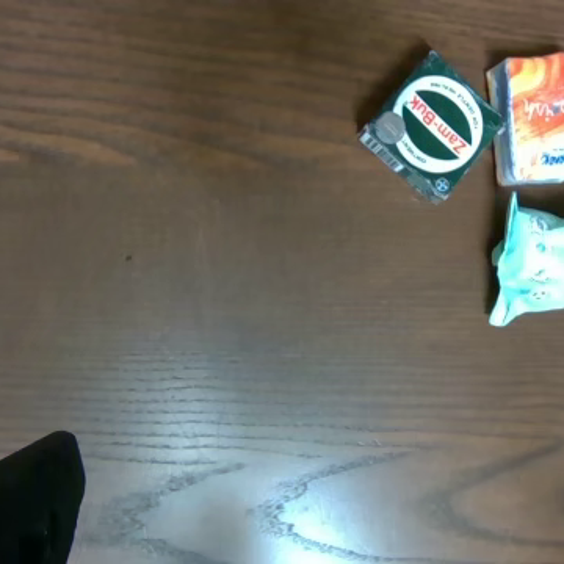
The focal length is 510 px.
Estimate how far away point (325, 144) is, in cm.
31.2
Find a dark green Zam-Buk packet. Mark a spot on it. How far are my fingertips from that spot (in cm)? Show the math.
Where the fingertips would meet: pixel (318, 462), depth ≈ 9.5 cm
Dark green Zam-Buk packet: pixel (436, 126), depth ≈ 29.7 cm
Forward = object depth - fingertip depth = 29.7 - 9.5 = 20.2 cm
Right of the fingertips ≈ 6.7 cm
Down from the fingertips ≈ -12.5 cm
Distance = √(forward² + right² + down²) = √(20.2² + 6.7² + (-12.5)²) = 24.7 cm
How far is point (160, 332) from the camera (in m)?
0.304
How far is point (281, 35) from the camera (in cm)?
30.4
